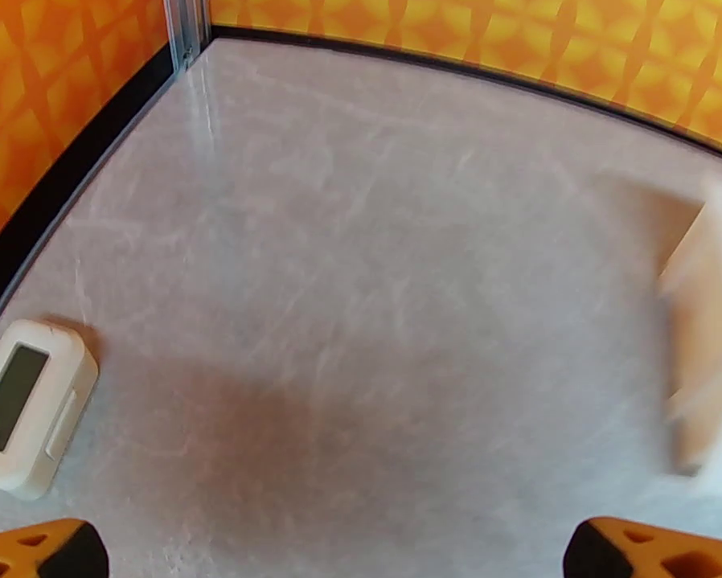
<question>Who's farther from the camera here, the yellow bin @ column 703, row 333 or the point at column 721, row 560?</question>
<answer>The yellow bin @ column 703, row 333.</answer>
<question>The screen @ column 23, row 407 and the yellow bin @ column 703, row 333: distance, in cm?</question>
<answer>35.3 cm.</answer>
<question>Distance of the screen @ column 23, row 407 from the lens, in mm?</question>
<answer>219 mm.</answer>
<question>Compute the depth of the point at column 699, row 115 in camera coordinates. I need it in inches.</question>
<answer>17.1 in.</answer>
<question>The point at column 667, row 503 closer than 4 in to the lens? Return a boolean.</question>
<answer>False</answer>
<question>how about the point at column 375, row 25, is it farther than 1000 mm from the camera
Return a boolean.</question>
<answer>False</answer>
